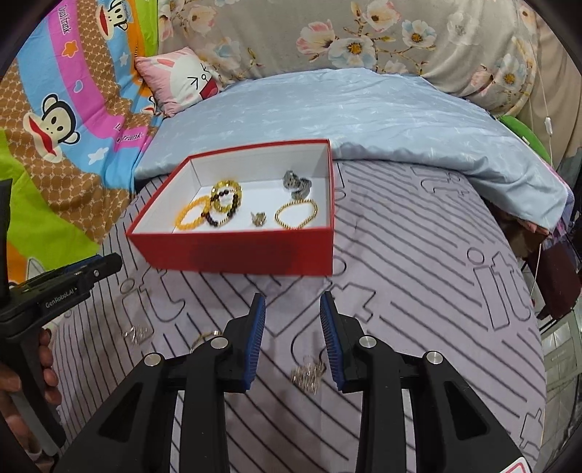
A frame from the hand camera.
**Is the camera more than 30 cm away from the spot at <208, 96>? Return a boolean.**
True

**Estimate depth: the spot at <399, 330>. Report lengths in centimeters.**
Approx. 17.3 cm.

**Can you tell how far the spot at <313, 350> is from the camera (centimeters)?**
Approx. 17.5 cm.

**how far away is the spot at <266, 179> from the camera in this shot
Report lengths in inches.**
Approx. 13.7 in.

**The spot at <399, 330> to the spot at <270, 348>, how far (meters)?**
Approx. 0.114 m.

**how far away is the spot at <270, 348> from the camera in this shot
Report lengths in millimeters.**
Approx. 181 mm.

